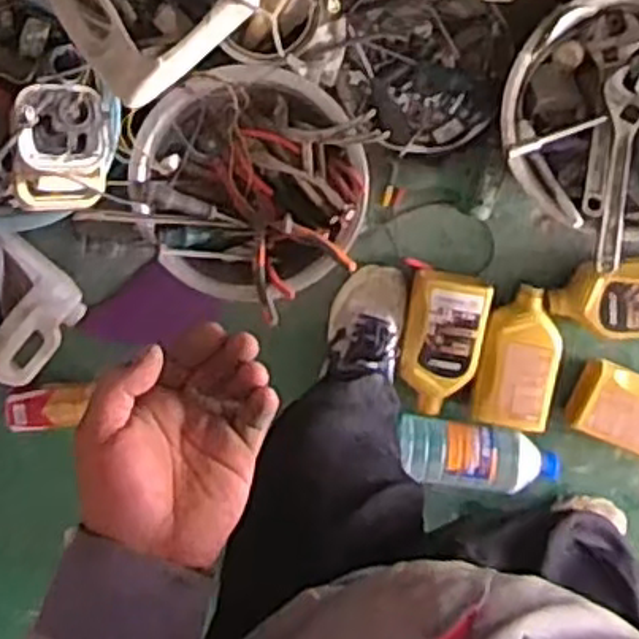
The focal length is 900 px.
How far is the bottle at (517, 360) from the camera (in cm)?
138.7
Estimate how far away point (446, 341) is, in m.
1.366
